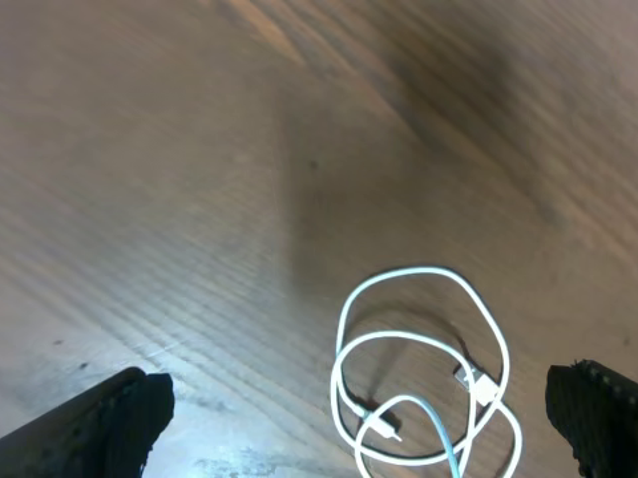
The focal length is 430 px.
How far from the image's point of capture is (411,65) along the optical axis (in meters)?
0.245

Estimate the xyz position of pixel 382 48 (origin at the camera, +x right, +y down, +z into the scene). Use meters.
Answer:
(0.037, -0.109, 0.245)

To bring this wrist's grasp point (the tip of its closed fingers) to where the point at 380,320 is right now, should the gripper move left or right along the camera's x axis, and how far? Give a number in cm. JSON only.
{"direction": "right", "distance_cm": 2.7}

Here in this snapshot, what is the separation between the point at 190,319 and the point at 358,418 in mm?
106

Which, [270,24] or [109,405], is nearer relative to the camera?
[109,405]

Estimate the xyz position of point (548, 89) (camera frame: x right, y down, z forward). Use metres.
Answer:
(0.141, -0.092, 0.251)

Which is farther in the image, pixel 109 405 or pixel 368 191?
pixel 368 191

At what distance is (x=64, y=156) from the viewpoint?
0.231 m

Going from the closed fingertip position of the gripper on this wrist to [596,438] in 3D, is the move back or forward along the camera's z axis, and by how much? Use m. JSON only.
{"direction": "back", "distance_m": 0.017}

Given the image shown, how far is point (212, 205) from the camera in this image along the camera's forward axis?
0.235 metres

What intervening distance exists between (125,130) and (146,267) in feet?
0.236

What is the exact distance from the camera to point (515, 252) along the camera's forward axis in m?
0.246

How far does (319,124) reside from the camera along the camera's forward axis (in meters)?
0.241

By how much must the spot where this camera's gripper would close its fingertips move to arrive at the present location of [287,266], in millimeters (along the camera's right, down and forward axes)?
(-24, -19, 142)

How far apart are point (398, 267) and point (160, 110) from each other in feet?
0.502

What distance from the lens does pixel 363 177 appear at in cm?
24.1

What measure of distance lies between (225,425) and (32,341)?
0.105 m

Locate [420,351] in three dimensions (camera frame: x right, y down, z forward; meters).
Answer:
(0.058, 0.064, 0.241)

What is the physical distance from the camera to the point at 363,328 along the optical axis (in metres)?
0.239

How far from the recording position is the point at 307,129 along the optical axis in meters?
0.240

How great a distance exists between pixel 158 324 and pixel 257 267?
5.8 centimetres

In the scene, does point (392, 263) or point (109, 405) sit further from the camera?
point (392, 263)

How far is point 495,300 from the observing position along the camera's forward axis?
24.5cm

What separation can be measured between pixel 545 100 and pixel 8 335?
1.054 ft

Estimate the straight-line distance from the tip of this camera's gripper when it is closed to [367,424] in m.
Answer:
0.153
